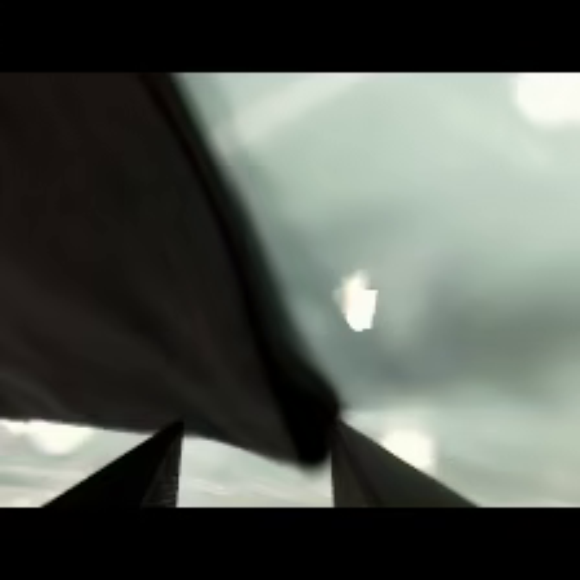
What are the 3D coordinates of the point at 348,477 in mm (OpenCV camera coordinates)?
(28, 45, 171)

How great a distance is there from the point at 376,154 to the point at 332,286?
4.3 centimetres

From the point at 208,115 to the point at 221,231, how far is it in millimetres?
34

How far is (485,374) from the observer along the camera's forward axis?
0.158m

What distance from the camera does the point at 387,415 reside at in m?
0.191

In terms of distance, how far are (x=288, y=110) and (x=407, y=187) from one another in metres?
0.031

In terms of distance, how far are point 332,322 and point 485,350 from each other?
4.2cm

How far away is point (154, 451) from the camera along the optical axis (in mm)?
163

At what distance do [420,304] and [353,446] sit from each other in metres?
0.046

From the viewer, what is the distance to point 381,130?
0.124 meters

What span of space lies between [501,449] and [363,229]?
0.275 ft

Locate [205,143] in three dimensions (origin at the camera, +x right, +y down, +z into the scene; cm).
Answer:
(-1.1, -4.4, 14.7)

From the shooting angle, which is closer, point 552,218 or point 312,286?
point 552,218

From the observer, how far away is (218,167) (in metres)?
0.150

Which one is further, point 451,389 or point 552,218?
point 451,389

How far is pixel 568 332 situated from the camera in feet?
0.451

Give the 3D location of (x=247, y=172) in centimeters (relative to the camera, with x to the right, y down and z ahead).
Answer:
(-0.1, -3.7, 14.8)

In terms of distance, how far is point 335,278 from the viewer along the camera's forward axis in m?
0.159

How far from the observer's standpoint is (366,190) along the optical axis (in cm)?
13.6

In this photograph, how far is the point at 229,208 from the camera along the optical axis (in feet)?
0.517

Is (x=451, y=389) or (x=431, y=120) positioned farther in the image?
(x=451, y=389)
